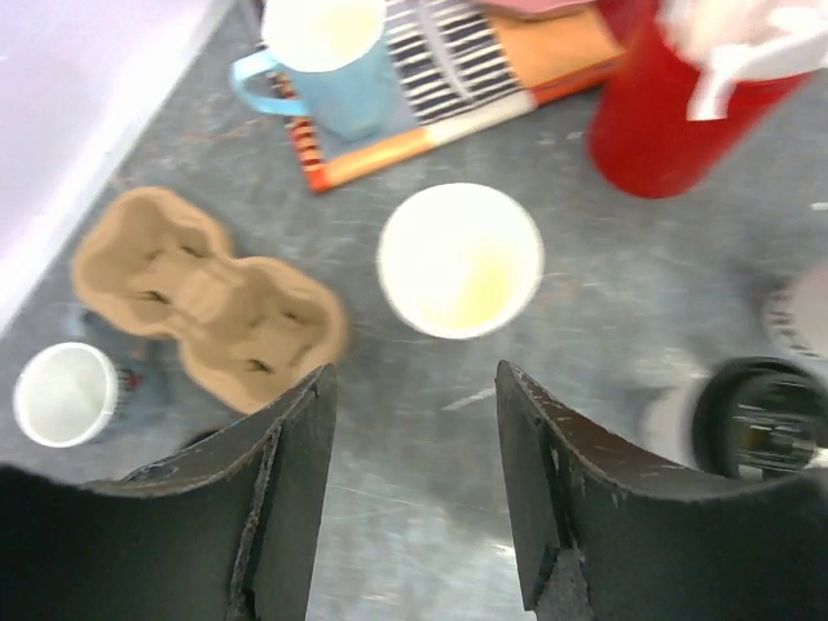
Looking down the gripper's axis, the fingertips are behind the black lid at <760, 417> by 0.045 metres.
The left-right offset of the red cup at <653, 152> with respect to the end effector is 0.166 metres right.
Relative to the end effector, the black lid at <760, 417> falls on the right.
Measured from the camera, the red cup at <653, 152> is 0.355 metres away.
